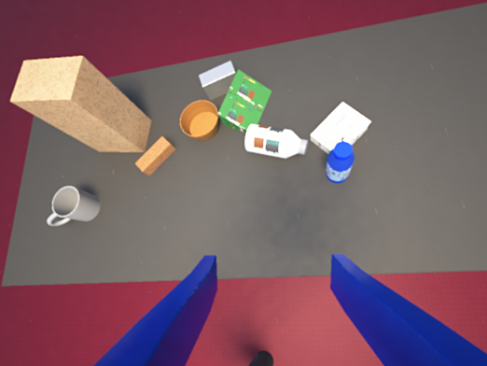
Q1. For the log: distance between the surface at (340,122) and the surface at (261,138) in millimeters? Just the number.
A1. 168

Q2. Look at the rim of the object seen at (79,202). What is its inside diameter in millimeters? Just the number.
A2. 67

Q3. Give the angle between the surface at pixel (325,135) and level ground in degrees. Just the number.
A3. 0

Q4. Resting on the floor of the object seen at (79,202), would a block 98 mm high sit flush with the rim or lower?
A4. No

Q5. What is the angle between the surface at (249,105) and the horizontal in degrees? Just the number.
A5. 35

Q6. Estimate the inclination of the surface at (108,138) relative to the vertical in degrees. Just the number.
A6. 0

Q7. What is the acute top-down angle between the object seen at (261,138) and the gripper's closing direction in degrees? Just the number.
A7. 17

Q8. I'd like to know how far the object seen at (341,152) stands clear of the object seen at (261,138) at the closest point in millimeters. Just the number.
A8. 51

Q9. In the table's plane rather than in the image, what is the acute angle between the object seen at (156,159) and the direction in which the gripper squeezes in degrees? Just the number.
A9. 44

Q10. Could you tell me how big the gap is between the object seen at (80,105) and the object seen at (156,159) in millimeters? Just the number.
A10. 27

